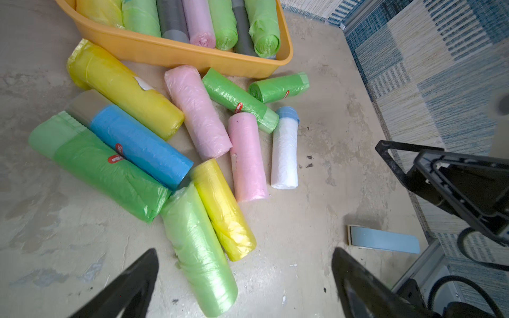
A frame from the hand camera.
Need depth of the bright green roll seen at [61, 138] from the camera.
Roughly 18 cm
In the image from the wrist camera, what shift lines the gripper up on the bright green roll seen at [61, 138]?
19 cm to the left and 2 cm up
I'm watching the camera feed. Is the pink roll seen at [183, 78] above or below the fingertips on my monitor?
Above
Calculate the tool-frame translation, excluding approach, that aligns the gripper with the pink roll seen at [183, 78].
9 cm to the left and 6 cm up
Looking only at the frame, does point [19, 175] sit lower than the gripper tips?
No
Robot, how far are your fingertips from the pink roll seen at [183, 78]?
Roughly 24 cm
